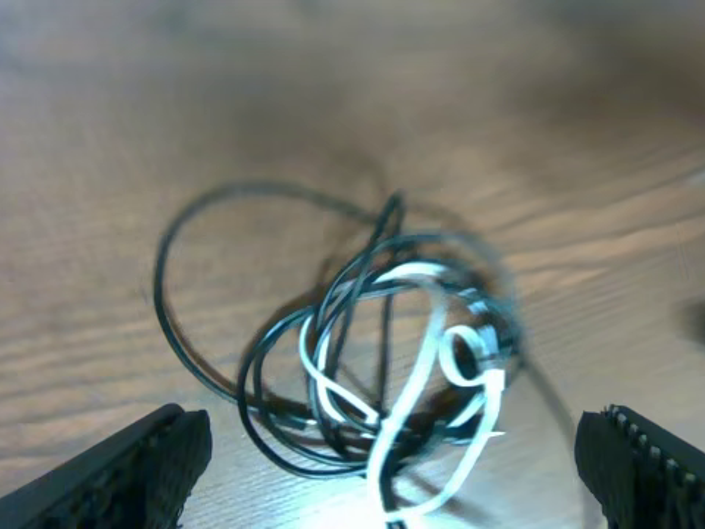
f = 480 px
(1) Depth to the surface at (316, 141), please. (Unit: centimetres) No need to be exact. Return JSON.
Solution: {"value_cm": 33}
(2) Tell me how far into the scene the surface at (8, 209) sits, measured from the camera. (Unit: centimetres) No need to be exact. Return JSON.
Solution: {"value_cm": 30}
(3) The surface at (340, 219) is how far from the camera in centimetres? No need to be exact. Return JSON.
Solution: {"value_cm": 32}
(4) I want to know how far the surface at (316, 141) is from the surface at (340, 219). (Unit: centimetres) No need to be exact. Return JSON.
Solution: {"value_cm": 6}
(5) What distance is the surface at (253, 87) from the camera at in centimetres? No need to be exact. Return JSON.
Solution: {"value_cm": 33}
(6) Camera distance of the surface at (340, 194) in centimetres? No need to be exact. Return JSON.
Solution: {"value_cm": 32}
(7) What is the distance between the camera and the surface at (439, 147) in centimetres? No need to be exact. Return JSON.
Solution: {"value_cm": 33}
